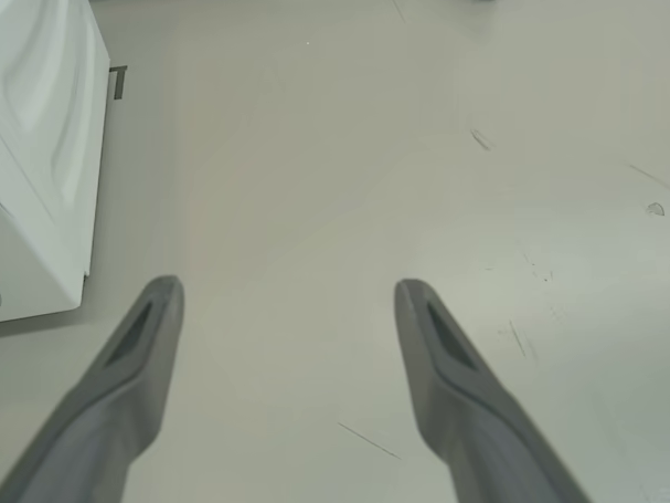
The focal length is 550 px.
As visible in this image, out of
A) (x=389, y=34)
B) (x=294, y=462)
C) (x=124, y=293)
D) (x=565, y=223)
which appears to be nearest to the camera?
(x=294, y=462)

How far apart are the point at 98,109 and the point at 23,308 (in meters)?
0.295

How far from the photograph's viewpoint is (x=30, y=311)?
0.483m

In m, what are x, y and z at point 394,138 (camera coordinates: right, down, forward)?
(0.070, -0.144, 0.697)

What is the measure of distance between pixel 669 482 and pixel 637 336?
5.18 inches

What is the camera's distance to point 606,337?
0.539 m

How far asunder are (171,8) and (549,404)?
81.9cm

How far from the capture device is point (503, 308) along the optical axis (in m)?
0.554

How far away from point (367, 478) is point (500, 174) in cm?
38.6

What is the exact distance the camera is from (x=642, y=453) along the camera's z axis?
1.558ft

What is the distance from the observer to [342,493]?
17.40 inches

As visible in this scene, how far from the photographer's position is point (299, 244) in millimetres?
592

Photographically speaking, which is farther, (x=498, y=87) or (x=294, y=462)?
(x=498, y=87)

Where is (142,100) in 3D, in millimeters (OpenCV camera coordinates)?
(-278, -218, 738)

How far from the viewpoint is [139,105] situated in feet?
2.401

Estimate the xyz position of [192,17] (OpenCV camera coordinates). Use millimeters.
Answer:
(-241, -394, 869)

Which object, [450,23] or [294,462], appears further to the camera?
[450,23]

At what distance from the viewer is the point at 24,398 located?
1.550 ft

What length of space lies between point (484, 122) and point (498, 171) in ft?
0.296

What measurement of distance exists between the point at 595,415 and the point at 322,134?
1.409 feet

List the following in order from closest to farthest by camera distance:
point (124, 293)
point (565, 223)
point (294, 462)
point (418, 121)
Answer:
1. point (294, 462)
2. point (124, 293)
3. point (565, 223)
4. point (418, 121)

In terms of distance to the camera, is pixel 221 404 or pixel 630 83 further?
pixel 630 83

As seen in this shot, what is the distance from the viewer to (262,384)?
1.622 ft
